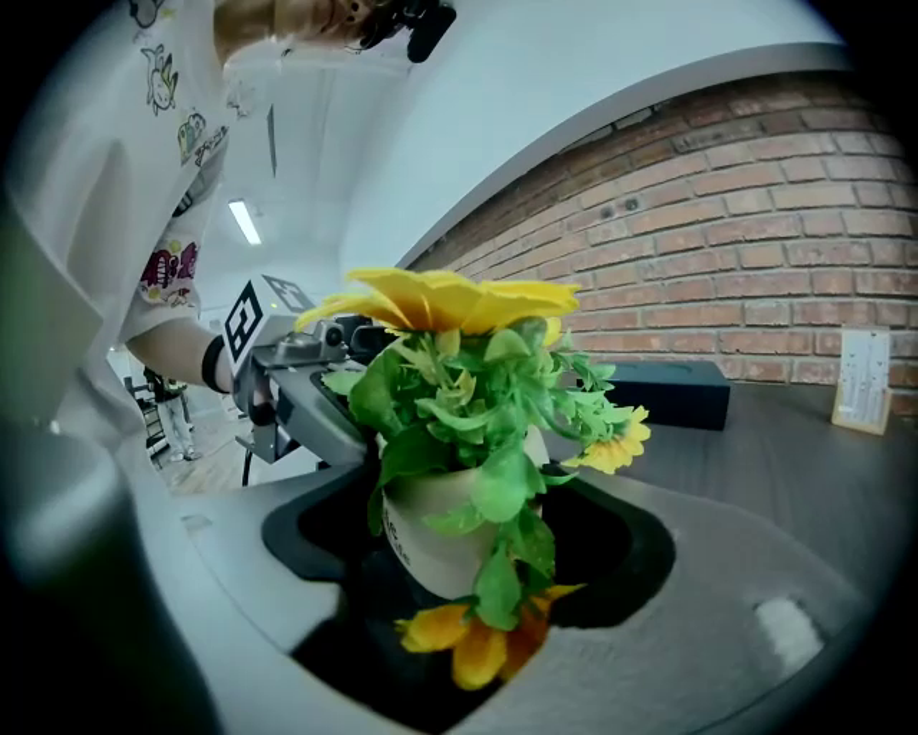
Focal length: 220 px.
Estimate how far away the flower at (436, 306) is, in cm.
7.1
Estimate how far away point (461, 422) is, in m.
0.068
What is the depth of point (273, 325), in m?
0.133
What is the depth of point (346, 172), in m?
1.912
